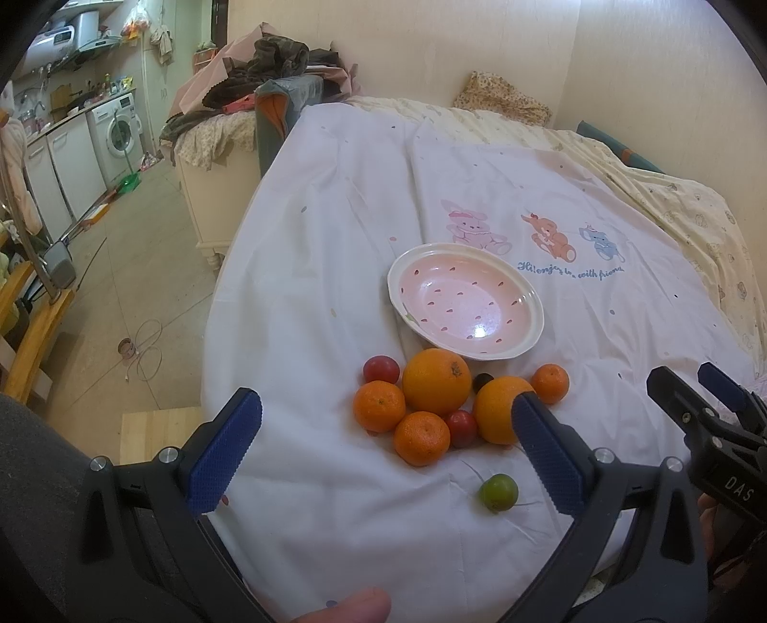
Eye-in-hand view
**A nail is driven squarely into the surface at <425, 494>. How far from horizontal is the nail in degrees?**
Around 90 deg.

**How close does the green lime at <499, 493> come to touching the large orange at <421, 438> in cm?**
Around 4.3 cm.

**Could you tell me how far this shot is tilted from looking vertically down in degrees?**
Around 41 deg.

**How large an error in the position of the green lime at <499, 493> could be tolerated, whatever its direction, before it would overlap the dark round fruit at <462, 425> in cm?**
Around 3.7 cm.

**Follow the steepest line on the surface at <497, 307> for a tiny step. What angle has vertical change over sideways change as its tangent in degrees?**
Around 6 deg.

